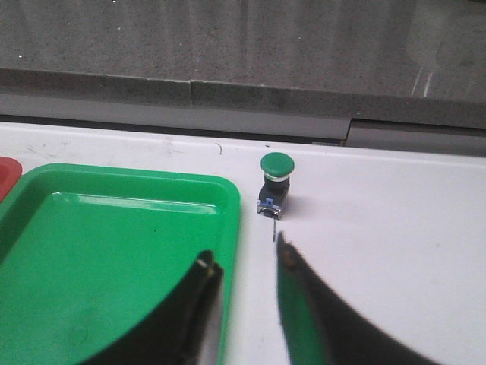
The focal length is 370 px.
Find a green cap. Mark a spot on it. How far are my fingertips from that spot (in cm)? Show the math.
Where the fingertips would meet: pixel (250, 276), depth ≈ 11.7 cm
Green cap: pixel (277, 163), depth ≈ 41.1 cm
Forward = object depth − fingertip depth = 41.1 − 11.7 = 29.4 cm
Right of the fingertips ≈ 3.8 cm
Down from the fingertips ≈ -4.3 cm
Total distance = √(forward² + right² + down²) = √(29.4² + 3.8² + (-4.3)²) = 30.0 cm
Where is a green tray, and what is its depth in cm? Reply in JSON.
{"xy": [99, 241], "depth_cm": 41.4}
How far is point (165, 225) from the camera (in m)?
0.434
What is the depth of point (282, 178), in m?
0.410
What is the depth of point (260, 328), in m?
0.346
